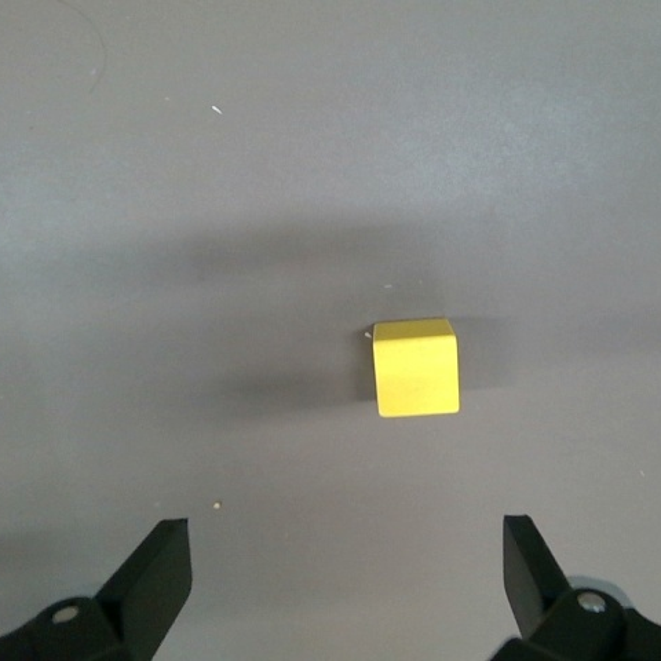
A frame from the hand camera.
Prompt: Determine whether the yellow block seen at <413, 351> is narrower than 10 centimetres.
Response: Yes

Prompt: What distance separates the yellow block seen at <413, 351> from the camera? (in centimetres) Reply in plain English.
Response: The distance from the camera to the yellow block seen at <413, 351> is 32.6 centimetres.

